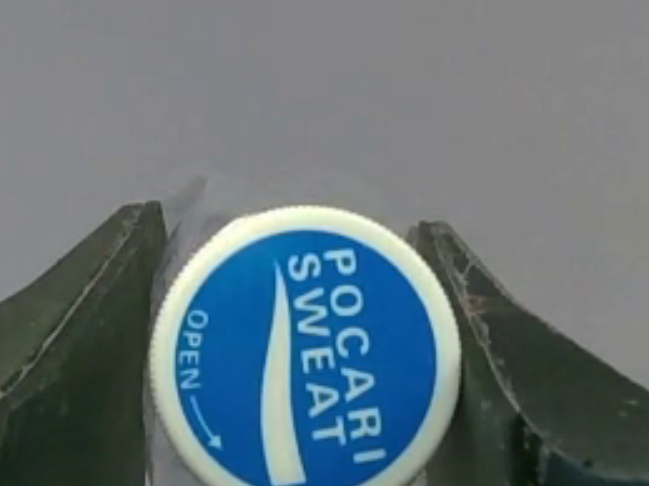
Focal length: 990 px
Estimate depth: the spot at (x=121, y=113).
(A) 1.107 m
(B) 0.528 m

B

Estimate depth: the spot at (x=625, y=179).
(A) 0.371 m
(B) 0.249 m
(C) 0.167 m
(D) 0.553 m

D

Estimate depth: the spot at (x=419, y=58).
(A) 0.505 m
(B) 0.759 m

A

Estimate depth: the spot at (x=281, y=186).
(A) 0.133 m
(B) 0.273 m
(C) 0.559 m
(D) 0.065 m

C

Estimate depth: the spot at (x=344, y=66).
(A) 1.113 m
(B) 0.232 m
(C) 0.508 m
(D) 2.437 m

C

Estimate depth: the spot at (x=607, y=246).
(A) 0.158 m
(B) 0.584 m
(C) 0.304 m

B

